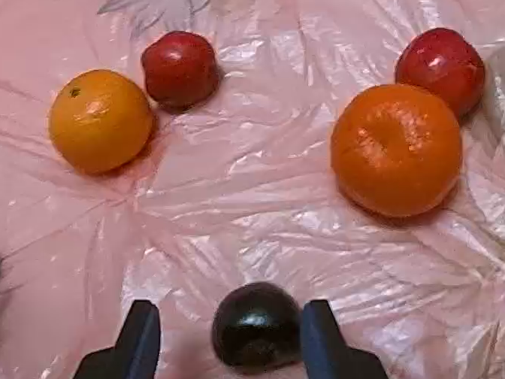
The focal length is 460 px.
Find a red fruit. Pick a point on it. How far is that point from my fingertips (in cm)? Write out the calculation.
Where the fingertips would meet: pixel (234, 319), depth ≈ 12.9 cm
Red fruit: pixel (179, 68), depth ≈ 18.3 cm
Ahead = object depth − fingertip depth = 18.3 − 12.9 = 5.4 cm
Right of the fingertips ≈ -2.2 cm
Down from the fingertips ≈ -8.7 cm
Straight-line distance = √(ahead² + right² + down²) = √(5.4² + (-2.2)² + (-8.7)²) = 10.5 cm
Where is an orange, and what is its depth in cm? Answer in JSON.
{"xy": [102, 120], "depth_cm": 17.5}
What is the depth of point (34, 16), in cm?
26.1
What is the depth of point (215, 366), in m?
0.14
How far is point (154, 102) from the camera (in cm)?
20.3
